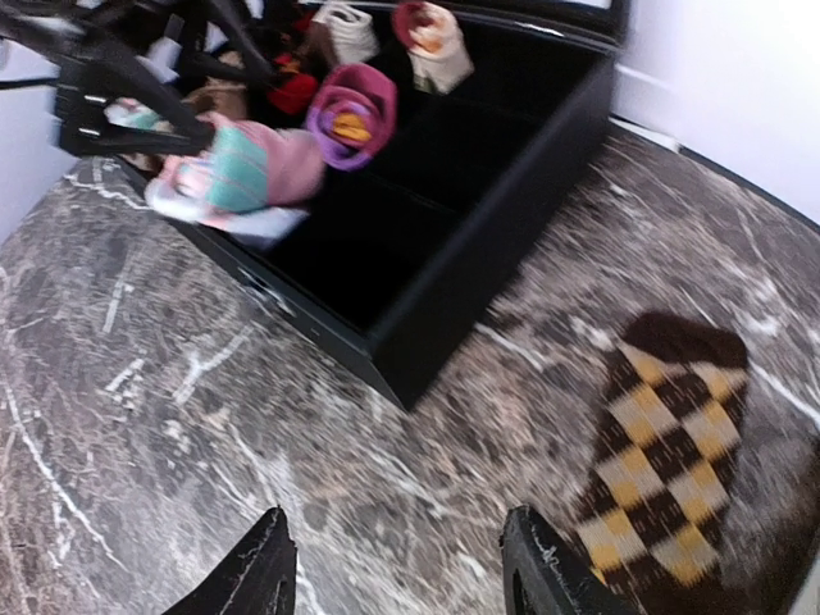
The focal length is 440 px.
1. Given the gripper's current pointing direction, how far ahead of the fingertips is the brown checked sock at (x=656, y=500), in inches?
2.0
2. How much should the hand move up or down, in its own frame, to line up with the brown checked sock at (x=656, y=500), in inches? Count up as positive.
-2.6
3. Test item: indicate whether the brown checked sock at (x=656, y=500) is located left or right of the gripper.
right
